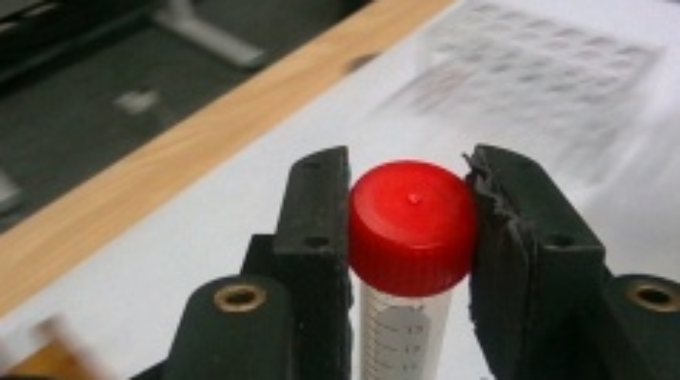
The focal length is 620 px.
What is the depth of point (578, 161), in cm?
46.2
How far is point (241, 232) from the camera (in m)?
0.433
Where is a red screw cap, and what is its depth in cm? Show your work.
Location: (412, 218)
Edges: (412, 161), (412, 295)
Span in pixels = 295 - 161 = 134 px
True span: about 2.2 cm
Depth = focal length * true span / span in pixels = 620 * 2.2 / 134 = 10.2 cm
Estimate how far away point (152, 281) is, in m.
0.405
